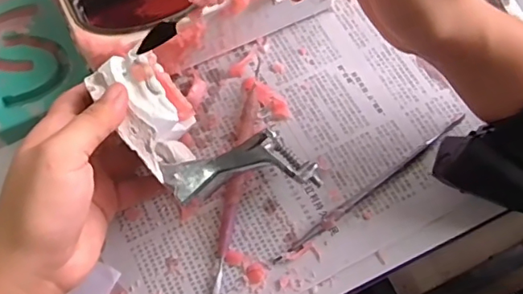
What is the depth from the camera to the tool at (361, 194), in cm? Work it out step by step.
Edges: (284, 258), (458, 117)
Real size across the view ≈ 15.0 cm
Apparent size = sqrt((458 - 284)^2 + (258 - 117)^2) = 224 px
Focal length ≈ 520 px
Distance = focal length * real size / apparent size = 520 * 15.0 / 224 = 34.8 cm
